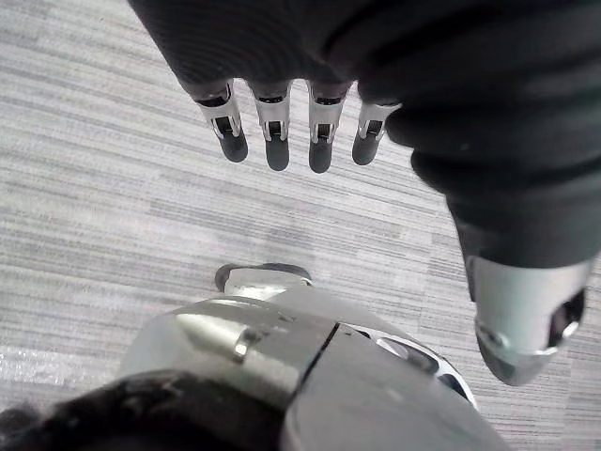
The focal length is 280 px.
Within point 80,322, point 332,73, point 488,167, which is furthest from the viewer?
point 80,322

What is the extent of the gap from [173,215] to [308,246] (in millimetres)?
249

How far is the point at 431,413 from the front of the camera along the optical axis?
0.10 m

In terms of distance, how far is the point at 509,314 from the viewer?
0.08 meters

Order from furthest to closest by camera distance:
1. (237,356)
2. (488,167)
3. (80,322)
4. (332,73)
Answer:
(80,322), (237,356), (332,73), (488,167)

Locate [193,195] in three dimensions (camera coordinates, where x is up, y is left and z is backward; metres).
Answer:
(0.067, 0.204, -0.503)

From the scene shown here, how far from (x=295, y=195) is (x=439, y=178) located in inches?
18.80

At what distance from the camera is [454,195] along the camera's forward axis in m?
0.07

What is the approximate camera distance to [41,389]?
46.2cm

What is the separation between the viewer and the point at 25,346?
1.491 ft

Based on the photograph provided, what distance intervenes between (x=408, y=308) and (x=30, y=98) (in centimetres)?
78.8

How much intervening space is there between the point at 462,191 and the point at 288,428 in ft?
0.26

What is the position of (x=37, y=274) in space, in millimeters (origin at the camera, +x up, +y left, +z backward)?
(-66, 442, -459)

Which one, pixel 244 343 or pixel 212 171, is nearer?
pixel 244 343

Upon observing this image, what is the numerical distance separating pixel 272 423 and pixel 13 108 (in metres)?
0.65

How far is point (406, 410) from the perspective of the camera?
10.0 centimetres

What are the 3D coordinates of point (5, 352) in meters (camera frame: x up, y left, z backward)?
(-0.191, 0.489, -0.448)

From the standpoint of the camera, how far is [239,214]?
52.0cm

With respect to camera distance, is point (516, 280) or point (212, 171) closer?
point (516, 280)

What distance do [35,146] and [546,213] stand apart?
2.131 ft

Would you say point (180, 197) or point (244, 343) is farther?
point (180, 197)

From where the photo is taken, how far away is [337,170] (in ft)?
1.85

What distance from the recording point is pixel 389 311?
60.6 cm
